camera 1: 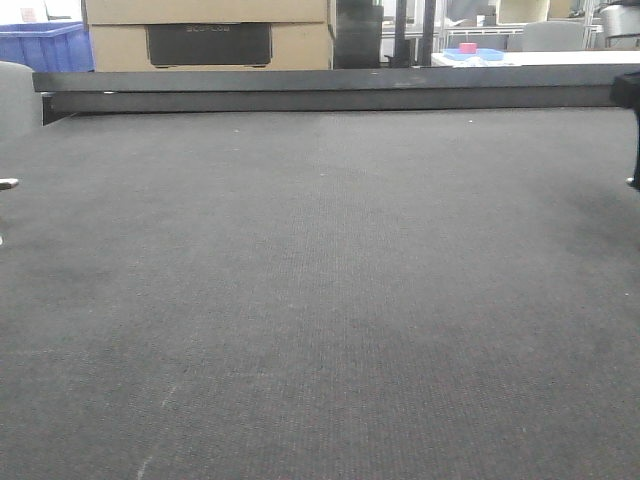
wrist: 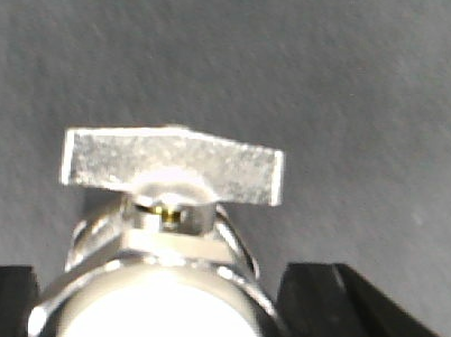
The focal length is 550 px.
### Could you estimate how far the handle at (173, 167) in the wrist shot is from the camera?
Approx. 4.9 inches

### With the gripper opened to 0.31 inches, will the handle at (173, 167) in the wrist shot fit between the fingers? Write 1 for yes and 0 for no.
0

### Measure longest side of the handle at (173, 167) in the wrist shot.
Approx. 2.0 inches

